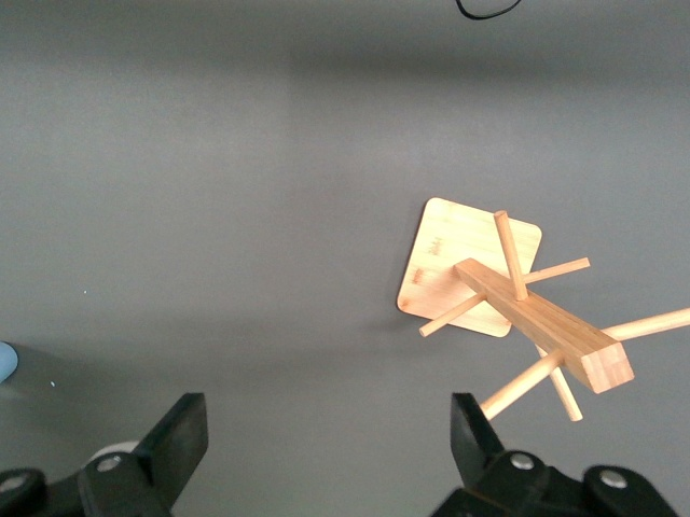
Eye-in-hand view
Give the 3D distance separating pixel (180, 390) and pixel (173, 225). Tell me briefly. Between pixel (180, 390) and pixel (173, 225), the distance is 9.6 in.
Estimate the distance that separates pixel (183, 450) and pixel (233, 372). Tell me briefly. The estimated distance from pixel (233, 372) to pixel (183, 450) is 19.7 in.
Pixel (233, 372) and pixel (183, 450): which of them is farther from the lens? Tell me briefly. Comparing pixel (183, 450) and pixel (233, 372), the more distant object is pixel (233, 372).
